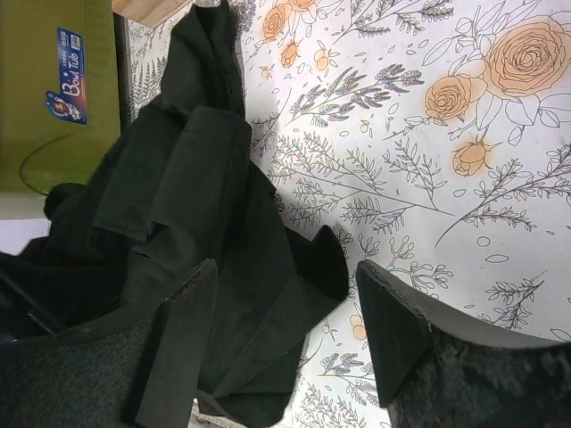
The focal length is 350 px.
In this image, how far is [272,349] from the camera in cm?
26.0

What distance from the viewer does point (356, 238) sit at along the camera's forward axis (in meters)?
0.249

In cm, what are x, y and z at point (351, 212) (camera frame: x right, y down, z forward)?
(4.5, -0.4, 25.1)

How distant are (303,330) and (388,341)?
15.9 centimetres

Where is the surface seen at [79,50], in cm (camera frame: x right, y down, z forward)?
(-26.3, -21.1, 43.4)

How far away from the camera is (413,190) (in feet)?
0.729

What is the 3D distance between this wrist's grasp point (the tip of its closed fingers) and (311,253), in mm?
119

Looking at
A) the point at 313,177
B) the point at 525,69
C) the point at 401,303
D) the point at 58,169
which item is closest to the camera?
the point at 401,303

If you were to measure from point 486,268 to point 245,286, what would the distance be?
16.4cm

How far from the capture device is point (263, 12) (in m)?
0.315

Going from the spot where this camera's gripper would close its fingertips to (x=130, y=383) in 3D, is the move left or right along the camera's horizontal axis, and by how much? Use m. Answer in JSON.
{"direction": "left", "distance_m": 0.031}

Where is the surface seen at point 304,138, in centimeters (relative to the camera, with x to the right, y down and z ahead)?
(1.3, -6.4, 28.1)

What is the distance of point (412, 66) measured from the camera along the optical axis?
223 mm

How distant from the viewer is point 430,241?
0.214m

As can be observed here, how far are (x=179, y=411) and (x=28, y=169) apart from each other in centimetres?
39.7

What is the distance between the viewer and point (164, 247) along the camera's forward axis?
0.923 ft

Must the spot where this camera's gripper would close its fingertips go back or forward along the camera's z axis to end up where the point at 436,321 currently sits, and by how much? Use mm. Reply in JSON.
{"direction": "back", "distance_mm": 71}

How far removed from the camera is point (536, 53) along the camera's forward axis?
180 millimetres

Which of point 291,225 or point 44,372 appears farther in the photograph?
point 291,225

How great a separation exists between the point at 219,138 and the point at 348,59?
115mm

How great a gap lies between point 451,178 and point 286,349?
16.4 cm

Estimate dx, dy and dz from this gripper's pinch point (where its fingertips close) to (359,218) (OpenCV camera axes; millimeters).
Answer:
(50, -18, 98)

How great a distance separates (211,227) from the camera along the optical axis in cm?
27.0

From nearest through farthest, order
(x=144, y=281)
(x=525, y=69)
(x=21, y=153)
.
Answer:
(x=525, y=69) < (x=144, y=281) < (x=21, y=153)

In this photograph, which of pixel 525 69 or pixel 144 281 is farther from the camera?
pixel 144 281

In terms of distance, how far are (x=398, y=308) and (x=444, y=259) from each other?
133 mm

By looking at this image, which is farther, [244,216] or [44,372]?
[244,216]
